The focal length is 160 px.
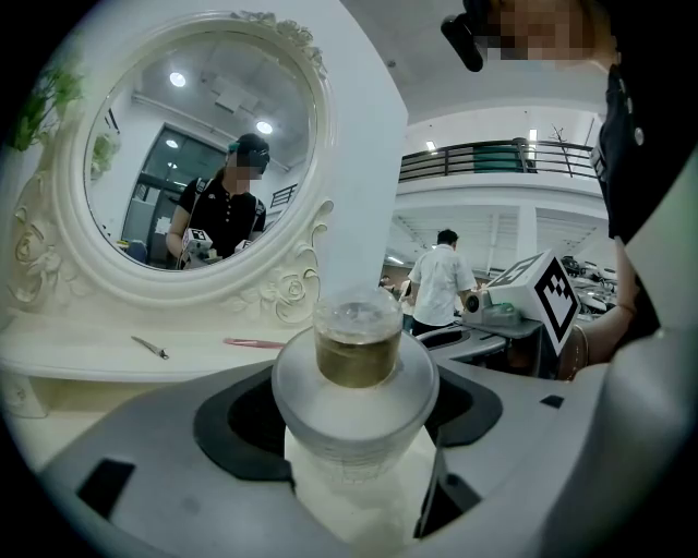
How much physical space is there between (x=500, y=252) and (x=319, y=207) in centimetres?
489.3

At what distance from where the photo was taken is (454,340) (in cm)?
13.1

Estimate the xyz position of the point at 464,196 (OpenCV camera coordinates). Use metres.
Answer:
(1.650, -1.233, 2.039)

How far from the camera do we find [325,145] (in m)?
0.34

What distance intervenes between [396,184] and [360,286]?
0.51 meters

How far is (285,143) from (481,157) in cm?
330.0

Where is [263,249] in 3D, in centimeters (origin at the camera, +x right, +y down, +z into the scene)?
(-16.3, -5.5, 27.6)

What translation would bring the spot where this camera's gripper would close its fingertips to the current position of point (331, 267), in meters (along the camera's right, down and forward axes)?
(-0.072, -0.087, 0.362)

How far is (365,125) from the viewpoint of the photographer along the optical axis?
457mm

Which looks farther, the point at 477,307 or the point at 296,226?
the point at 296,226

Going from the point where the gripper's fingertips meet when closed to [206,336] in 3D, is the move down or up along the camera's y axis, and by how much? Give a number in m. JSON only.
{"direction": "down", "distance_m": 0.042}

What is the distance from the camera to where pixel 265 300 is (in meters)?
0.31

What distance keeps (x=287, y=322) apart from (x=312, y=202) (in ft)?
0.89

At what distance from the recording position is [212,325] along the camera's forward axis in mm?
230

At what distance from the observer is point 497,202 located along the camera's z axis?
171.1cm

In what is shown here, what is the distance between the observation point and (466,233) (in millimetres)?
3236

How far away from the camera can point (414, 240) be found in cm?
408.8

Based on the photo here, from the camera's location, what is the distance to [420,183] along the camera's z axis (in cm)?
244.9

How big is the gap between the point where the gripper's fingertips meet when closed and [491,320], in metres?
0.11

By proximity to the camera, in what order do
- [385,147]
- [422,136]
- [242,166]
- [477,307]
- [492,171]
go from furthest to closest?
1. [422,136]
2. [492,171]
3. [385,147]
4. [242,166]
5. [477,307]

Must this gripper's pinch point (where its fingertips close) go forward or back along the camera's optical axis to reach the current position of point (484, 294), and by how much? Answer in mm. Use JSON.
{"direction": "forward", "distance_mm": 21}

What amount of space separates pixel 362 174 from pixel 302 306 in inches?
18.31

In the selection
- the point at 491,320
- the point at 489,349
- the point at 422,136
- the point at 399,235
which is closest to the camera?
the point at 489,349

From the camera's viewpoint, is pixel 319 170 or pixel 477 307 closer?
pixel 477 307

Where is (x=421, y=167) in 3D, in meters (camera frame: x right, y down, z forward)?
(1.302, -2.143, 2.666)

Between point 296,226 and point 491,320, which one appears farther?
point 296,226

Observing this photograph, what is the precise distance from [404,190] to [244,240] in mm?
3018
